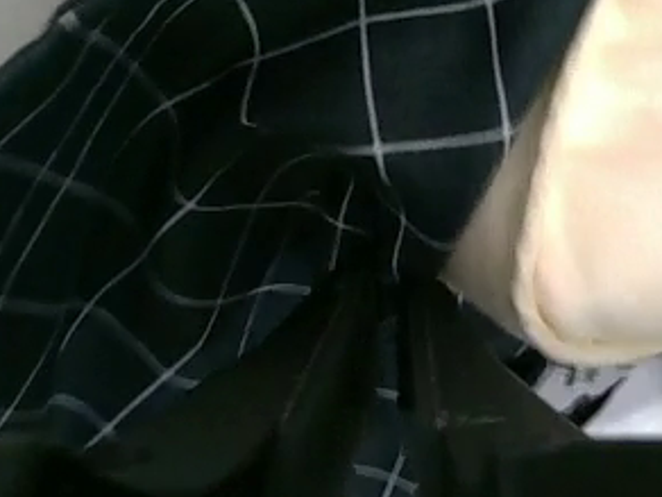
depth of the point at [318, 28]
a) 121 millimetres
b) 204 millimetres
a
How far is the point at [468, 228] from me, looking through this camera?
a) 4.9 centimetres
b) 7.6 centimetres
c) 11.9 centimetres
c
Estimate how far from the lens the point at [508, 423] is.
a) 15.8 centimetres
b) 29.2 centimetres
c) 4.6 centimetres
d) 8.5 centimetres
d
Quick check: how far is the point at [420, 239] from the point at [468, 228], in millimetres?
8 millimetres
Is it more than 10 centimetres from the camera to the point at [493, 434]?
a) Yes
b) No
b
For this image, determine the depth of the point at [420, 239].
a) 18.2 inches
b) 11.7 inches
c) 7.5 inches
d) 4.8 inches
d
